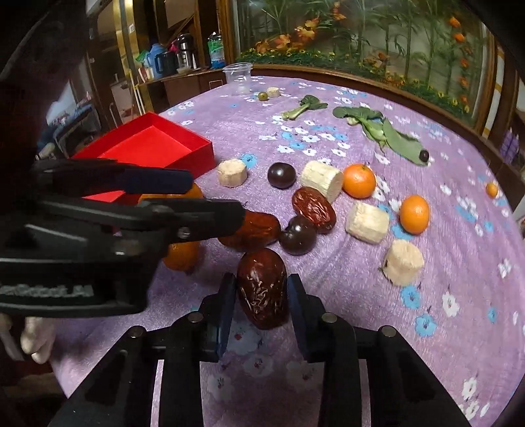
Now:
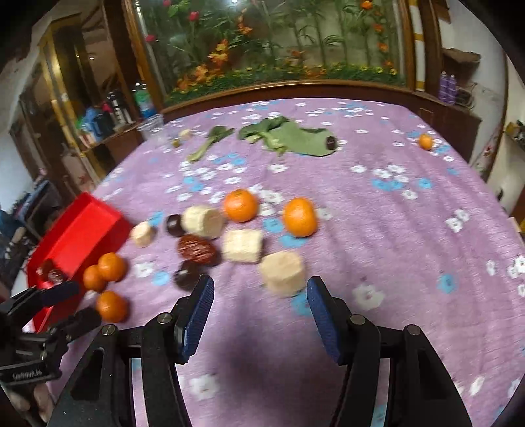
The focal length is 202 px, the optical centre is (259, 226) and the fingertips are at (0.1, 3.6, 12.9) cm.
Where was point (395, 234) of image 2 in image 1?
[469, 259]
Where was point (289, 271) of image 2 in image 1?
[417, 261]
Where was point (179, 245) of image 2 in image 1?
[293, 197]
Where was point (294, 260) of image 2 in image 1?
[416, 253]
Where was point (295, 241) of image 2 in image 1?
[402, 234]
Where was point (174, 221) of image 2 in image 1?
[280, 170]
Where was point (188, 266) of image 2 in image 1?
[301, 224]
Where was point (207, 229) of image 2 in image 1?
[330, 190]
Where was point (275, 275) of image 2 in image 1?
[408, 261]
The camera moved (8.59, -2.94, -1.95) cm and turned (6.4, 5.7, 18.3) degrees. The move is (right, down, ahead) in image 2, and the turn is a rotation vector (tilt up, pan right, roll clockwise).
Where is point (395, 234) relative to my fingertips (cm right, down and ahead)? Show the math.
In image 1: (469, 259)
Lens distortion: too large to triangulate
Depth by eye ≈ 16.9 cm
Right of the camera ≈ 13.6 cm
Down from the camera ≈ 0.7 cm
Offset = (right, down, depth) - fingertips = (13.6, 0.7, 16.9) - (0.1, 3.6, 12.9) = (13.5, -2.9, 4.0) cm
Between the fingers? no
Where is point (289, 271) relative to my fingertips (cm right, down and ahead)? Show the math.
In image 1: (417, 261)
Lens distortion: too large to triangulate
Depth by eye ≈ 14.2 cm
Right of the camera = (x - centre x) · depth / focal length = (289 - 259) · 14.2 / 202 = 2.1 cm
Down from the camera = (y - centre y) · depth / focal length = (271 - 226) · 14.2 / 202 = 3.2 cm
Offset = (right, down, depth) - fingertips = (2.1, 3.2, 14.2) - (0.1, 3.6, 12.9) = (2.0, -0.4, 1.3) cm
Between the fingers? maybe
